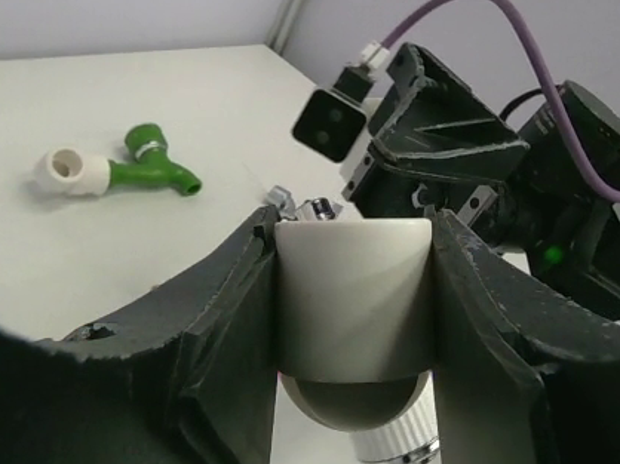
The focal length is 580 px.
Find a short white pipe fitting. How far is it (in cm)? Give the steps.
Location: (68, 171)
Endpoints: (71, 148), (71, 194)
Span in pixels = 194 - 148 = 46 px
Actual span: about 3.9 cm
Depth = focal length * actual span / span in pixels = 580 * 3.9 / 46 = 49.2 cm
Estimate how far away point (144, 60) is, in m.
0.762
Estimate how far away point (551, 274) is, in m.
0.370
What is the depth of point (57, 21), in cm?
66.2
